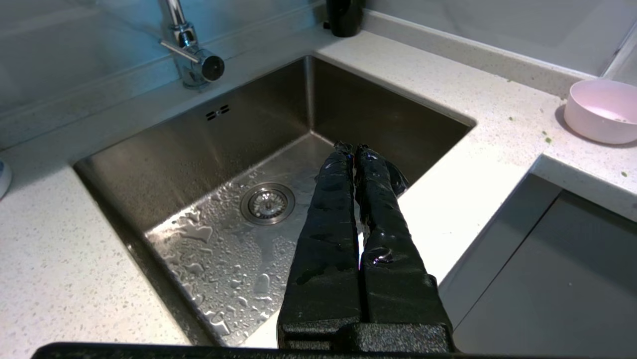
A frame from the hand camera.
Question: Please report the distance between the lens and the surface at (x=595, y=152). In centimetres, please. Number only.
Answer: 45.6

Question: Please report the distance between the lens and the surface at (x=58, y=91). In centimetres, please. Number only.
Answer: 51.5

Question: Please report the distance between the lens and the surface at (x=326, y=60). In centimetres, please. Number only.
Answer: 67.3

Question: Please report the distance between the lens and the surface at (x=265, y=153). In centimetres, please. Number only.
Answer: 75.2

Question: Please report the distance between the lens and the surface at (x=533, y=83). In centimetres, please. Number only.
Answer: 57.0

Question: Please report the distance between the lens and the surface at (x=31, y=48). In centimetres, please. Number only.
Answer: 47.0

